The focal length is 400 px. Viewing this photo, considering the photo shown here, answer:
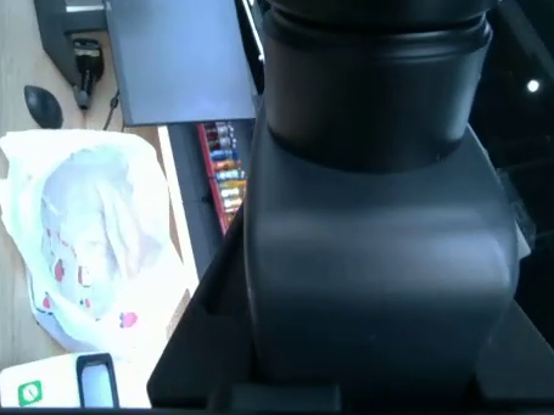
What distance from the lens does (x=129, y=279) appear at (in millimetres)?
665

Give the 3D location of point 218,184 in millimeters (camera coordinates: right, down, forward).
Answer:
(-341, -136, 2433)

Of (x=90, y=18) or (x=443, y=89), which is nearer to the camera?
(x=443, y=89)

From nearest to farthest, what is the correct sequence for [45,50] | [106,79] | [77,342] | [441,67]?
[441,67], [77,342], [45,50], [106,79]

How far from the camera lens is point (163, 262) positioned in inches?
25.78

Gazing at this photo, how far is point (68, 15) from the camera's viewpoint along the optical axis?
855 millimetres

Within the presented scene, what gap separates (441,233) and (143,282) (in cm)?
64.6

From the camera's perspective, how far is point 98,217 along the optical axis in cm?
71.3

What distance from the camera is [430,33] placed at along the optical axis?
0.051 metres

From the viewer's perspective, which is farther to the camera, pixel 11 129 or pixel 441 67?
pixel 11 129

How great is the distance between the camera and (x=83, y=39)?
3.085 feet

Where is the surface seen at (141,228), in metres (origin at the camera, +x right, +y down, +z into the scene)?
(-0.221, 0.035, 0.685)

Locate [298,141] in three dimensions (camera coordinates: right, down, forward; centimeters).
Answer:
(0.3, -1.0, 6.0)

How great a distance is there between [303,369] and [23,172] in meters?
0.478

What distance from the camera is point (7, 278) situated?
1.371ft

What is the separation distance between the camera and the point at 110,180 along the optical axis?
0.682 m

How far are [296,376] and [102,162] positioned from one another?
0.652m

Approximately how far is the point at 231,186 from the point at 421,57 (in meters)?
2.425

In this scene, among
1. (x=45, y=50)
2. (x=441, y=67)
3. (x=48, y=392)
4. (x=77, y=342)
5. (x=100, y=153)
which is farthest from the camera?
(x=45, y=50)

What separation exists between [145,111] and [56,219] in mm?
325

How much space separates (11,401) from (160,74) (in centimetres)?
68.2

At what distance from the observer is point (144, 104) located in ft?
2.764
